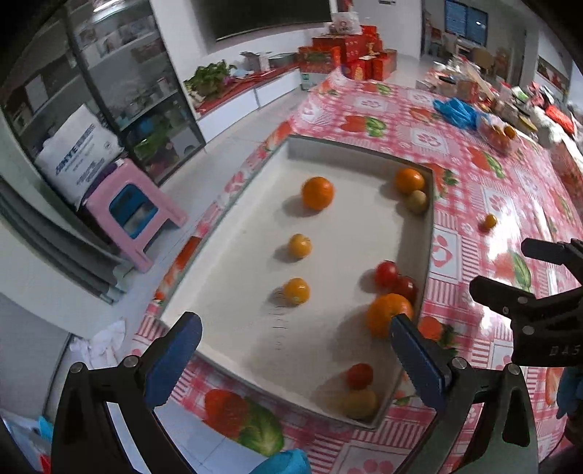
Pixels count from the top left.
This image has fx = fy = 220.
- The grey-walled white tray at (428,237) — depth? In m, please. Reply in plain English.
- Roughly 0.199 m from the viewpoint.
- distance camera the blue bag at (457,111)
In m, please. Reply in plain English.
- Roughly 0.341 m from the viewpoint.
- Distance of the brownish kiwi at (417,201) from the lens? In m, please. Reply in plain English.
- Its depth is about 0.229 m.
- Estimate the camera's range to the pink stool at (133,212). In m, please. Reply in plain English.
- 1.057 m or so.
- I need to know which of the point at (414,420) and the point at (288,163) is farther from the camera. Reply in plain English.
- The point at (288,163), it's more distant.
- Is the gap between the camera and the point at (452,229) smaller than 0.4 m? Yes or no?
- yes
